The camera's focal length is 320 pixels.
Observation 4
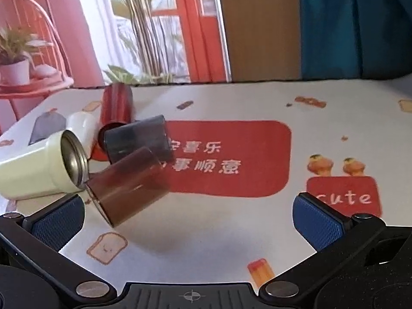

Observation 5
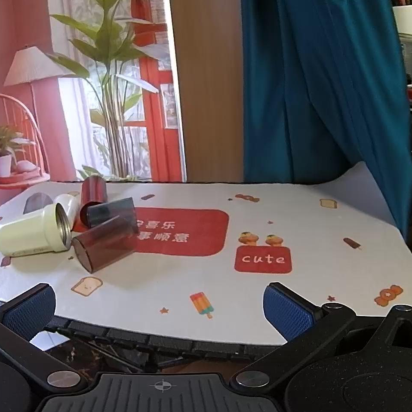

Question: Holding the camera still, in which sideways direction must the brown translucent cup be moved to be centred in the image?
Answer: right

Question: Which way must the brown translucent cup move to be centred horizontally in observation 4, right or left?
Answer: right

